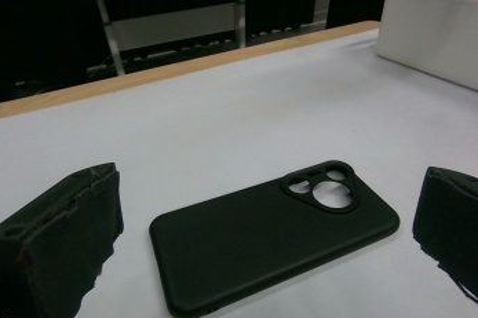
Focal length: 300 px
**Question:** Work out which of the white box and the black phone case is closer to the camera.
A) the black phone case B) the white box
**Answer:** A) the black phone case

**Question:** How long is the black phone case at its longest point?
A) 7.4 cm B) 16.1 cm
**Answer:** B) 16.1 cm

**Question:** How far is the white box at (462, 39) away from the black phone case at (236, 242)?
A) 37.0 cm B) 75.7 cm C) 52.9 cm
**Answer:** A) 37.0 cm

